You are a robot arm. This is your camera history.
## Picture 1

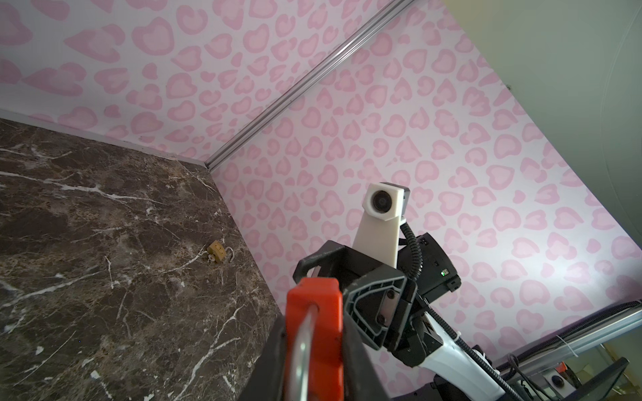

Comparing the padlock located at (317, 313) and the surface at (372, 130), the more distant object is the surface at (372, 130).
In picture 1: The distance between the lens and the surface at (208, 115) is 26.0 inches.
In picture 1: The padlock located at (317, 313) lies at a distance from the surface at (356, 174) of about 28.0 inches.
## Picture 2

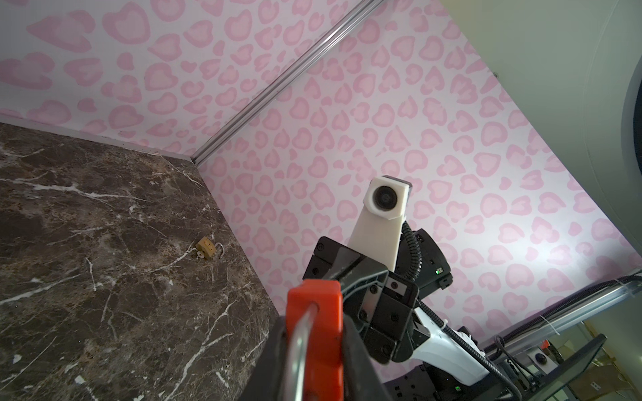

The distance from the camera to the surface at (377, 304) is 7.7 inches.
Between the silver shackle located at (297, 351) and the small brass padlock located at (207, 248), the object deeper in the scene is the small brass padlock.
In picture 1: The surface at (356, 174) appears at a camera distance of 30.4 inches.
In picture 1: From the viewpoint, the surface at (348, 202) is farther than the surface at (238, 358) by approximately 11.1 inches.
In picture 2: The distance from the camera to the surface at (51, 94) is 15.6 inches.
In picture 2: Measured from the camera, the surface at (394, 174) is 29.3 inches away.
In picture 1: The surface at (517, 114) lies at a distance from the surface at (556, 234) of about 13.2 inches.
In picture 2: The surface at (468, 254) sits 28.1 inches from the camera.
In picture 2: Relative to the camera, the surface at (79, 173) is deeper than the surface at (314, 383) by 13.1 inches.
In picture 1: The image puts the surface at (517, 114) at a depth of 26.8 inches.
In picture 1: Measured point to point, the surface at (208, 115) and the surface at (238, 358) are 24.1 inches apart.
